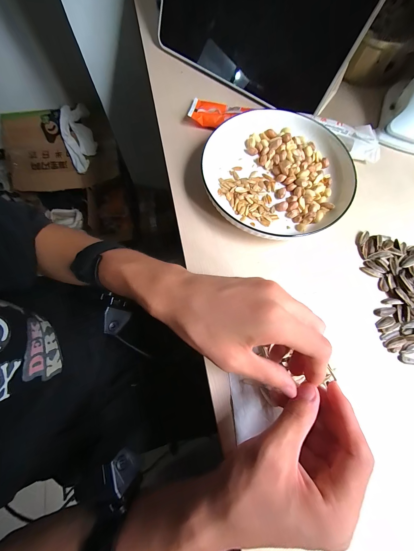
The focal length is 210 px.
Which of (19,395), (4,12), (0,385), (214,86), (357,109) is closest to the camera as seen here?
(0,385)

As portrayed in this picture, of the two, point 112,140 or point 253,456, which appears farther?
point 112,140

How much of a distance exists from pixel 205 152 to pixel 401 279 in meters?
0.273

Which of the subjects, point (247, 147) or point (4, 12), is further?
point (4, 12)

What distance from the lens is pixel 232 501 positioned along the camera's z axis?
142mm

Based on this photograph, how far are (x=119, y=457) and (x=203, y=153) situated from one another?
333mm

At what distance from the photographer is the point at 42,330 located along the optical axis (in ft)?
0.917

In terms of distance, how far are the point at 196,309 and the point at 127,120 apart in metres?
0.879

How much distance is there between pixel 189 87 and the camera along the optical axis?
0.326m

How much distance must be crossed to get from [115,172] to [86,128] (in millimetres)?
198

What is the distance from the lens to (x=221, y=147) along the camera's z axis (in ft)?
0.904

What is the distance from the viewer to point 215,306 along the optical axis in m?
0.155

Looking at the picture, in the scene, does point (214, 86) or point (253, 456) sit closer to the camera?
point (253, 456)

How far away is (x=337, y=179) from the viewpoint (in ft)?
0.883

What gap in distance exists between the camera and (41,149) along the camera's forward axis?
0.909 metres

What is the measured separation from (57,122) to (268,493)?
4.162 ft

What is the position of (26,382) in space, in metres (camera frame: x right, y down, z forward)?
(-0.216, 0.129, 0.254)

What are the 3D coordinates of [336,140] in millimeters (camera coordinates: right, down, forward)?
(165, -173, 272)

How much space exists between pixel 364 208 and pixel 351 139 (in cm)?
9.9

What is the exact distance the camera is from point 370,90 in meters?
0.352

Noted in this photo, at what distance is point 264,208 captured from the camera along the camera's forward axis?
26.4 cm

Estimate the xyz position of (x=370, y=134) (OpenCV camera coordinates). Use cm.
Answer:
(22.7, -19.6, 29.6)

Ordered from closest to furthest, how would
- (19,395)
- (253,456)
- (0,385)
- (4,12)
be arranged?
(253,456) → (0,385) → (19,395) → (4,12)
